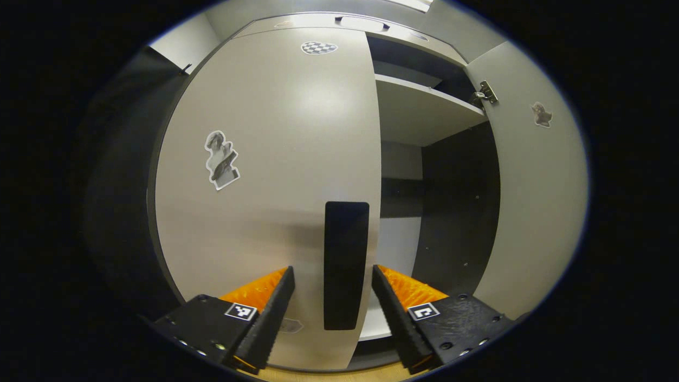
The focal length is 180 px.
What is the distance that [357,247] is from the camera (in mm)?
104

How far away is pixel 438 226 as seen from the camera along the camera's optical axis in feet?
1.219

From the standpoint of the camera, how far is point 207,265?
0.378ft

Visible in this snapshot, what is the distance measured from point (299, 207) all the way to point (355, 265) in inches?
2.53

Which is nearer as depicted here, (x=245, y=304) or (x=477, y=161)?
(x=245, y=304)

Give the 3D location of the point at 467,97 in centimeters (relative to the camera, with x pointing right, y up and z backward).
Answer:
(25.4, 21.1, -22.4)

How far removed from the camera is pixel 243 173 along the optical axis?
124mm

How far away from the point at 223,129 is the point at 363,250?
0.162m

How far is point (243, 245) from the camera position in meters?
0.122

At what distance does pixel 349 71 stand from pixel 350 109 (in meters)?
0.061

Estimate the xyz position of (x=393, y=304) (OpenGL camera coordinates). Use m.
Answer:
(0.032, -0.075, -0.076)

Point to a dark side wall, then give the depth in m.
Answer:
[458, 207], 0.302 m

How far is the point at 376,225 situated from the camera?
0.455 ft

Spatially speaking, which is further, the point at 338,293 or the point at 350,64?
the point at 350,64

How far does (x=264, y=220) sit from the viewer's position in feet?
0.412

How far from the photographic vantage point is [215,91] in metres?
0.120

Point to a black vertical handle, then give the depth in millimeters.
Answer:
(346, 263), 103 millimeters

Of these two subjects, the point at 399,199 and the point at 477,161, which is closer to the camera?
the point at 477,161

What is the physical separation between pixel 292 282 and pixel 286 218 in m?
0.064
